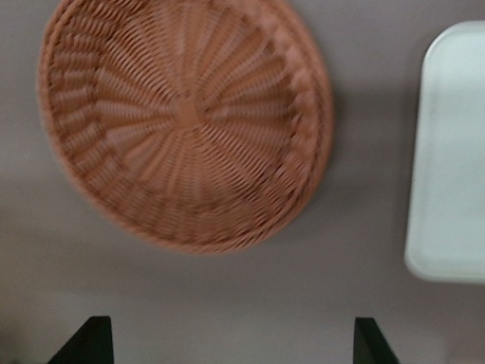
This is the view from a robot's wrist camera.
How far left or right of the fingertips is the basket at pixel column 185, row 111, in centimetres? 7 left
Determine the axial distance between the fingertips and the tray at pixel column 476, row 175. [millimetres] 259
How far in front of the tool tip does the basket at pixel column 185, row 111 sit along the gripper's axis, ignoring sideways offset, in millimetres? 284
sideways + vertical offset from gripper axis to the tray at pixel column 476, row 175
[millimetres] 226 right, then 26 up
